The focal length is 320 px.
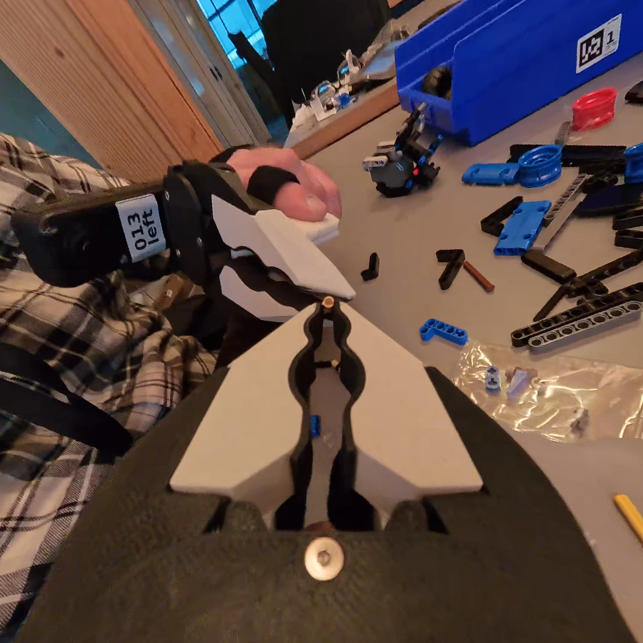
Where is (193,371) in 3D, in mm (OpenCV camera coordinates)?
(-132, 52, 335)

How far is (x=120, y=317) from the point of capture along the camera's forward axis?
0.302 meters

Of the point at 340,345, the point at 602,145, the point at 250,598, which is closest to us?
the point at 250,598

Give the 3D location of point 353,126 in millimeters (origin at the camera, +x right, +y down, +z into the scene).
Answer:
(67, -401, 684)

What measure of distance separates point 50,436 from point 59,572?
0.204m

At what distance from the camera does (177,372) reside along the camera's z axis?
0.304 m

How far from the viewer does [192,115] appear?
0.688 metres

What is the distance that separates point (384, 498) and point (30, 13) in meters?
0.790

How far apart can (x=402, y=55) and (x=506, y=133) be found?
0.223 metres

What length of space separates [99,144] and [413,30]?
94.9 centimetres

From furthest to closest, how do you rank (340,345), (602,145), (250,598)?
(602,145), (340,345), (250,598)

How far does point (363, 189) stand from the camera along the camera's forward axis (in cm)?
45.8

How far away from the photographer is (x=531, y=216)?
24.8 centimetres

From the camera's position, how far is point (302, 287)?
157 millimetres

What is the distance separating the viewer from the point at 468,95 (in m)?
0.345

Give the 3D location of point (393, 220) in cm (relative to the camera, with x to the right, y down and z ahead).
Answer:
(8.0, -11.2, 36.2)

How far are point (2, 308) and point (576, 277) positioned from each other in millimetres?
369

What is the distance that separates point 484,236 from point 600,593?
268 mm

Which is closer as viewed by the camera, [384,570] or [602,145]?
[384,570]

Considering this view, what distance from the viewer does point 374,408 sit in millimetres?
80

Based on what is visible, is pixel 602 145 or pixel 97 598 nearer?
pixel 97 598

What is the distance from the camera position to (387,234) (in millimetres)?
349
